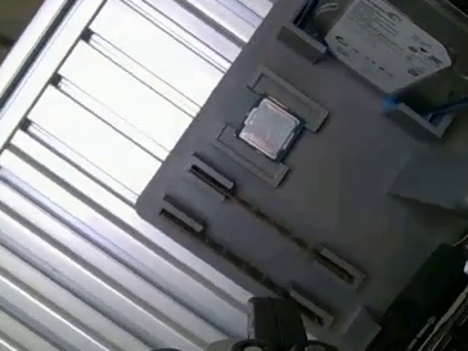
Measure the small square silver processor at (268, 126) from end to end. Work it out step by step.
True size ≈ 3.3 cm
Opposite edges: (250, 114), (290, 141)
Apparent size = √((290 - 250)² + (141 - 114)²) = 48 px
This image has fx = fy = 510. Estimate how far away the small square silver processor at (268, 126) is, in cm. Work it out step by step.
Distance from the camera = focal length · true size / apparent size = 510 · 3.3 / 48 = 35.1 cm
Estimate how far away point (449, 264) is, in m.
0.310
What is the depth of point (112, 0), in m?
0.361
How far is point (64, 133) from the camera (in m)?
0.365
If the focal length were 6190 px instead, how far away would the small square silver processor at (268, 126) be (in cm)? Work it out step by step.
Distance from the camera = focal length · true size / apparent size = 6190 · 3.3 / 48 = 425.6 cm
